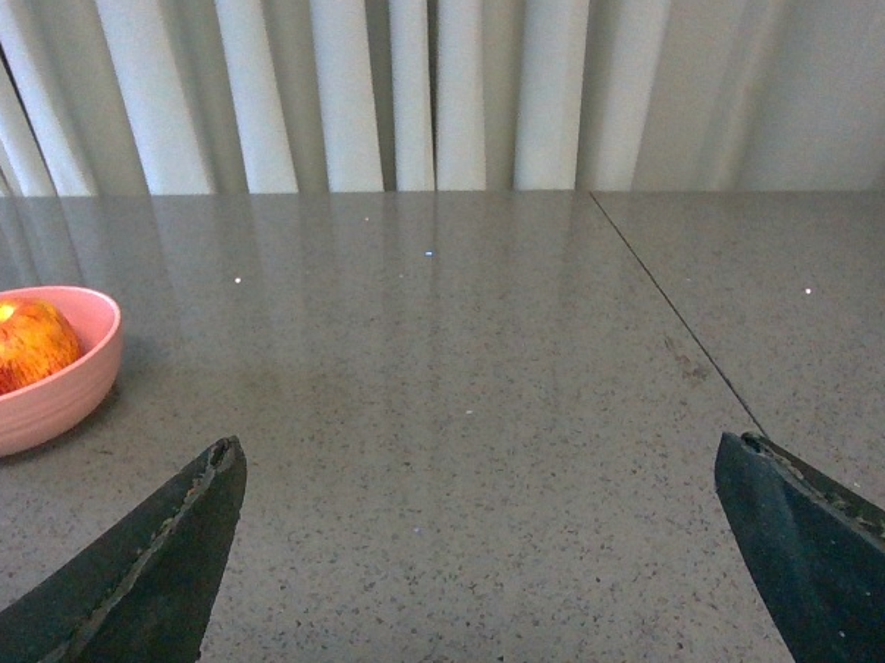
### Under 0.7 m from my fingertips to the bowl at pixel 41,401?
yes

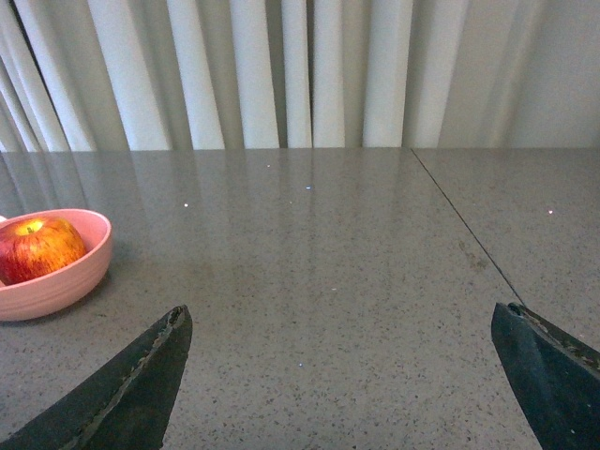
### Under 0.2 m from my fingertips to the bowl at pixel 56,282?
no

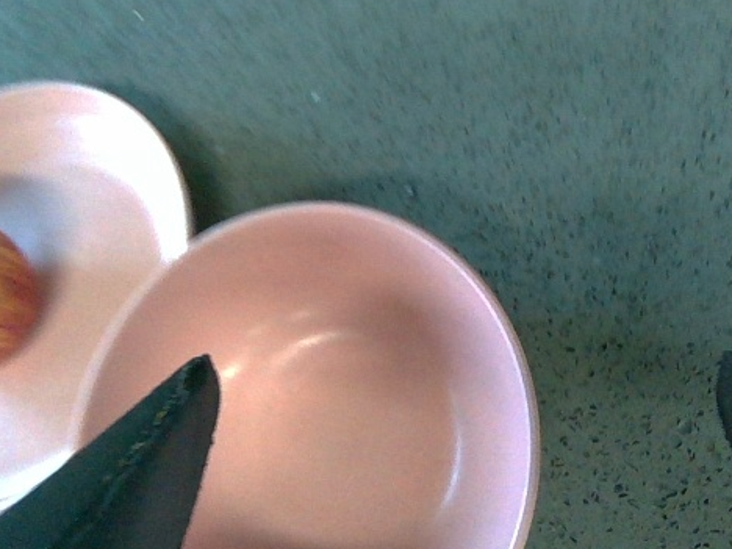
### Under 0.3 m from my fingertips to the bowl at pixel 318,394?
yes

